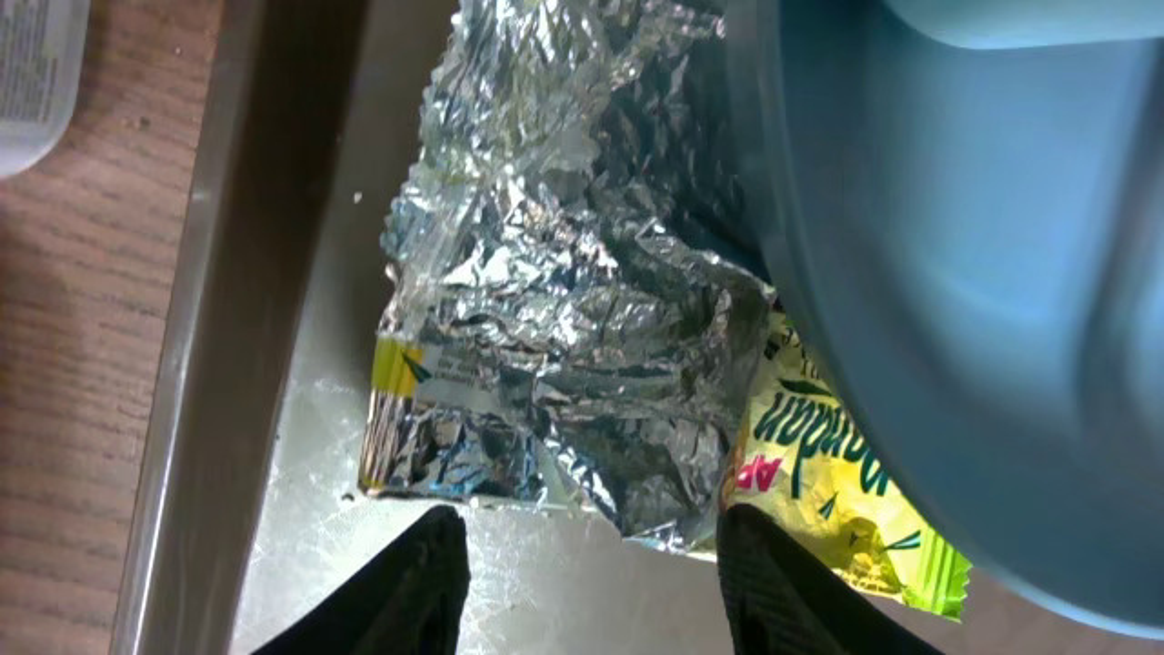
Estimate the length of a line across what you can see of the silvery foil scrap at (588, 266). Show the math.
Actual size ≈ 6.0 cm
Opposite edges: (385, 246), (760, 283)
Apparent size = √((760 − 385)² + (283 − 246)²) = 377 px
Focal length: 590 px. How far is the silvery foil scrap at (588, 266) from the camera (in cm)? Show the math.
Depth = focal length × actual size / apparent size = 590 × 6.0 / 377 = 9.4 cm
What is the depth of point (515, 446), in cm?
9.4
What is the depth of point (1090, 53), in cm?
11.6
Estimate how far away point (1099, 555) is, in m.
0.10
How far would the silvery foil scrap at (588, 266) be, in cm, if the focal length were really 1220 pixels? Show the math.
Depth = focal length × actual size / apparent size = 1220 × 6.0 / 377 = 19.4 cm
